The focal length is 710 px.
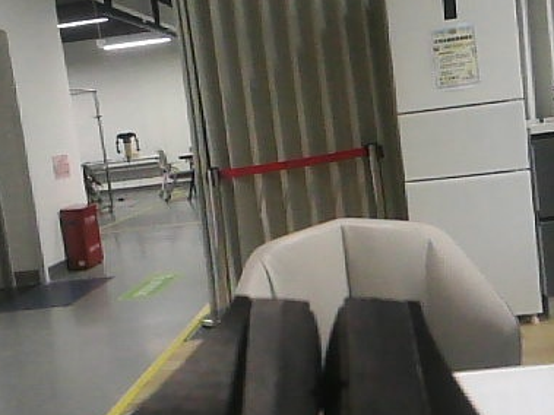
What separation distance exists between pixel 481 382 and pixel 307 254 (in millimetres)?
438

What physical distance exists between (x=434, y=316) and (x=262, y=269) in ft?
0.99

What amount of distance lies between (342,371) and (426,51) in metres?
3.35

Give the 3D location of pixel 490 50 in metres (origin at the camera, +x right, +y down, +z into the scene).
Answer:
(0.982, -0.723, 3.230)

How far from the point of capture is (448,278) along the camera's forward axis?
1.18 meters

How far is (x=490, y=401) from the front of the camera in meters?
0.84

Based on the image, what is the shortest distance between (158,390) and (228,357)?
12 millimetres

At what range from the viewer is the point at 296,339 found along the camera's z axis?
107 millimetres

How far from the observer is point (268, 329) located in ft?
0.35

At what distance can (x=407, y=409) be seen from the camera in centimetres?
8.9

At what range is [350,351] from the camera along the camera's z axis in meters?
0.10

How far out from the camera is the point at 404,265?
122.6cm

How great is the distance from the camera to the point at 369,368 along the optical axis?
0.318ft

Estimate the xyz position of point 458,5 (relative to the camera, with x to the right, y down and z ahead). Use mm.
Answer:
(831, -930, 3227)

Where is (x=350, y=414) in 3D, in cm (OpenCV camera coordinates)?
(0.9, 2.5, 8.8)

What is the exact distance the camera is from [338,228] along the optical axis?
129.5 cm
